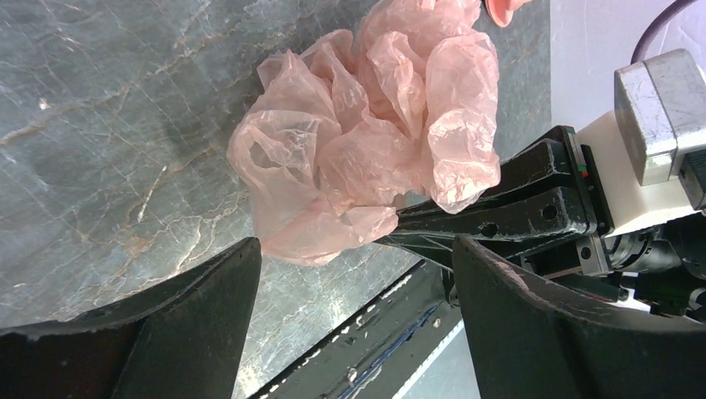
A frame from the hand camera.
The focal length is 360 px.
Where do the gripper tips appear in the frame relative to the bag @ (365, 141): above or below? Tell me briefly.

In the frame, the gripper tips are below the bag @ (365, 141).

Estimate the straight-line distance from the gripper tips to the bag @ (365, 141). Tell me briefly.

0.051 m.

